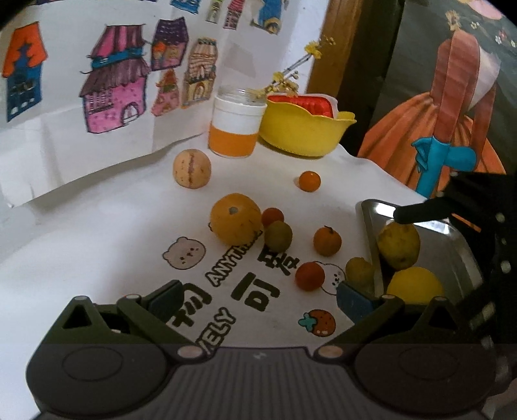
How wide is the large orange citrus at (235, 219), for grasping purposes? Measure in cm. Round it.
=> I'd put it at 4 cm.
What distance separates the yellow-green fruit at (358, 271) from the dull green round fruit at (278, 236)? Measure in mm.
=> They're about 82 mm apart.
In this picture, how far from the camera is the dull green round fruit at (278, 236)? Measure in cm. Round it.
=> It's about 22 cm away.
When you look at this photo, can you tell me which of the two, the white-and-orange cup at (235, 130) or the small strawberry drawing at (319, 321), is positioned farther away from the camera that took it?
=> The white-and-orange cup is deeper.
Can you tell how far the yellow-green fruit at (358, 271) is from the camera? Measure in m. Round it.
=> About 0.20 m.
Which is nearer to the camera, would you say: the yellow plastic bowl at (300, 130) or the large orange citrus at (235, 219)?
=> Closer: the large orange citrus
